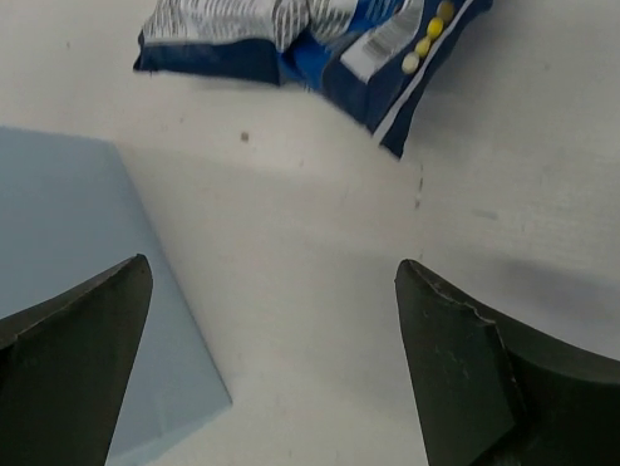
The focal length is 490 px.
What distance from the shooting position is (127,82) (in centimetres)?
34.3

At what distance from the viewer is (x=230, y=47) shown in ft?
0.767

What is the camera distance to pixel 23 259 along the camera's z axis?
9.48 inches

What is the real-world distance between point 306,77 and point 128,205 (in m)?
0.169

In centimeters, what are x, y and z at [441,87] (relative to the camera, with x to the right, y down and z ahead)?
(6.0, -6.7, 22.6)

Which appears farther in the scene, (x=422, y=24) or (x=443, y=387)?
(x=422, y=24)

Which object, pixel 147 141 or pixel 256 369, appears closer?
pixel 256 369

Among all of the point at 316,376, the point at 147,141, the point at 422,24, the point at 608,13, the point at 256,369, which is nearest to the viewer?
the point at 422,24

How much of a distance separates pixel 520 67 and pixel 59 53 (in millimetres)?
353

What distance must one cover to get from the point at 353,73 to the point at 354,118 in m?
0.017

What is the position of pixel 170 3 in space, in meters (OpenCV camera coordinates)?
(-0.069, -0.113, 0.236)

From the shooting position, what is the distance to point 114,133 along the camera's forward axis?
350 millimetres

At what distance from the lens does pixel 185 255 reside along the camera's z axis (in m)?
0.315

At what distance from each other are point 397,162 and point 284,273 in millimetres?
87

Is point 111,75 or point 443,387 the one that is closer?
point 443,387

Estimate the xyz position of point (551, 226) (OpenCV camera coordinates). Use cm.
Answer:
(9.9, -0.3, 20.3)

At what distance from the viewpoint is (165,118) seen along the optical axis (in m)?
0.323

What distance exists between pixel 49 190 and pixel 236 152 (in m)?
0.110

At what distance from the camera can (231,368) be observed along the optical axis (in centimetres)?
29.5

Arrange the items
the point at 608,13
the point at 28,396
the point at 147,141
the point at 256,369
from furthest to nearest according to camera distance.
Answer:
1. the point at 147,141
2. the point at 256,369
3. the point at 608,13
4. the point at 28,396

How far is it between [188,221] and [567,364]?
0.266 metres

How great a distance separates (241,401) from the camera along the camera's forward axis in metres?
0.291

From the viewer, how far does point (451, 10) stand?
0.545 feet
